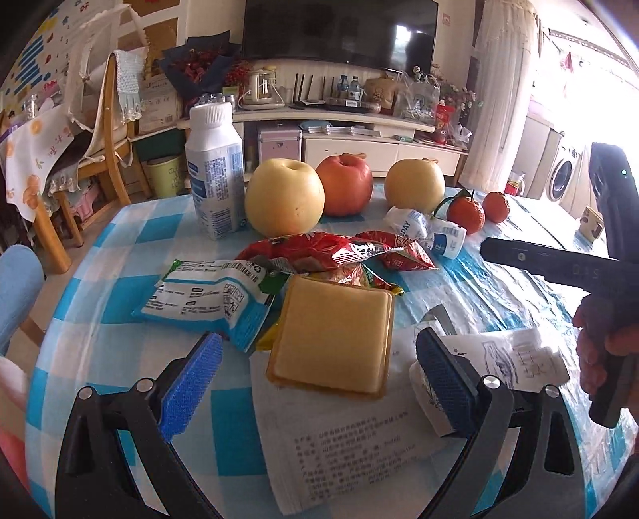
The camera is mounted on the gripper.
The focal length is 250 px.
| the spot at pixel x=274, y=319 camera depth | 0.16 m |
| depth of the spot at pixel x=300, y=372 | 0.11 m |
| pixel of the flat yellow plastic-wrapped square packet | x=334, y=339 |
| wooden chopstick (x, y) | not visible |
